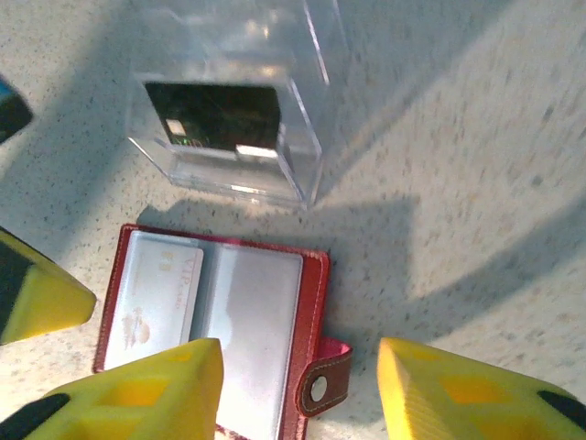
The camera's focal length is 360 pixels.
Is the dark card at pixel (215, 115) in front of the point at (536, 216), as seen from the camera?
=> no
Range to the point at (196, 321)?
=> Around 8.2 in.
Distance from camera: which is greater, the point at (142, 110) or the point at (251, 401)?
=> The farther one is the point at (142, 110).
